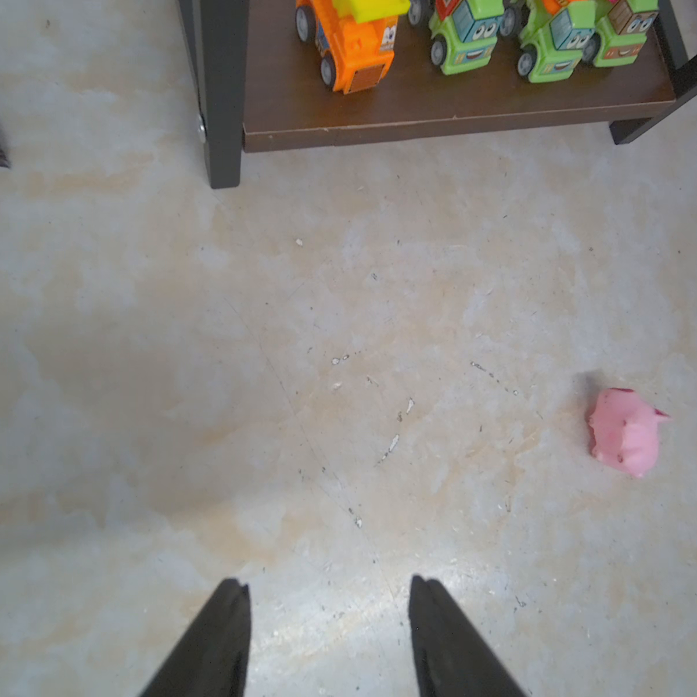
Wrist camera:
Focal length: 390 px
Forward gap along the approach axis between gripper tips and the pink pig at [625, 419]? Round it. About 12 centimeters.
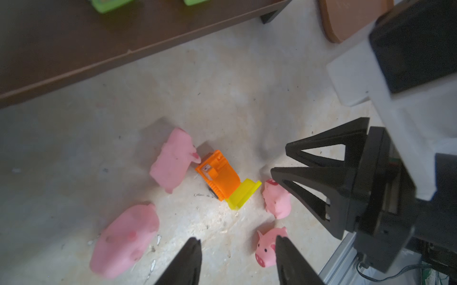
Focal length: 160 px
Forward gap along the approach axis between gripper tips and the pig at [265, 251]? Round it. About 5 centimeters.
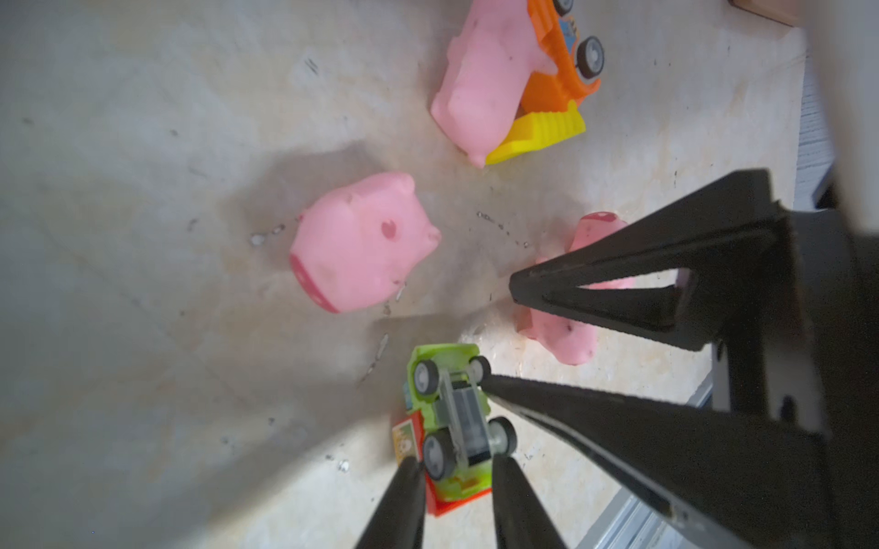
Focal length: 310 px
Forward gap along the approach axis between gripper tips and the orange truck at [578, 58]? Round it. About 8 centimeters.
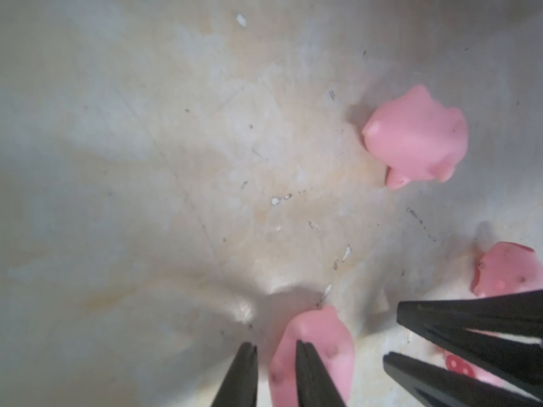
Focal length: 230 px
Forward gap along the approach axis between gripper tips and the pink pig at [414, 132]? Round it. About 3 centimeters.
